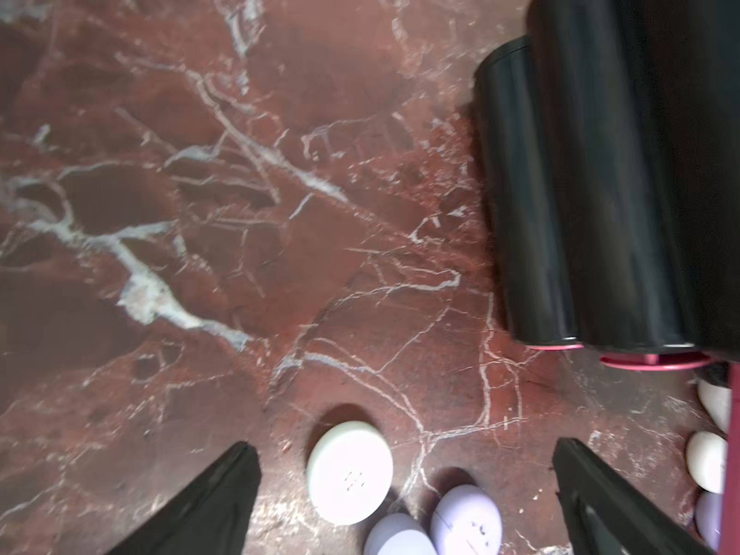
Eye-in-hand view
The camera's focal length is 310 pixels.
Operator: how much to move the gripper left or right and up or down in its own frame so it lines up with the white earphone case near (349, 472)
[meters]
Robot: left by 0.032; down by 0.084
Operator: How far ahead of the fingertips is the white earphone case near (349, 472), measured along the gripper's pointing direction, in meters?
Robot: 0.047
